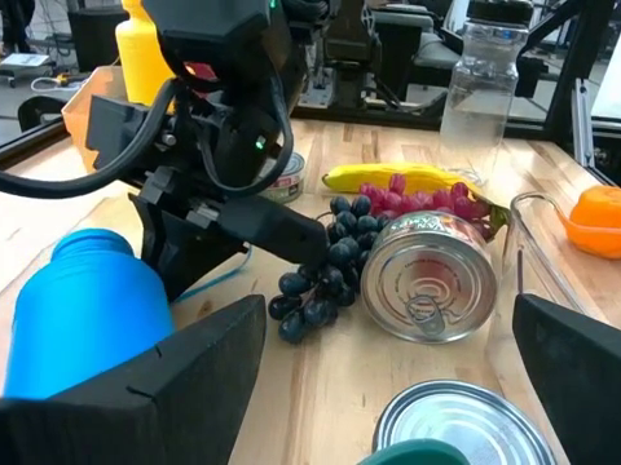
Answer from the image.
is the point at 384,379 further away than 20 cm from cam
yes
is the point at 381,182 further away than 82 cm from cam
no
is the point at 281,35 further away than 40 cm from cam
no
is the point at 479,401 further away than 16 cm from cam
yes
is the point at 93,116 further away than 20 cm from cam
yes
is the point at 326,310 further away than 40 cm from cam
no
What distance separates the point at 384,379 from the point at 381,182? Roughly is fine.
25 cm
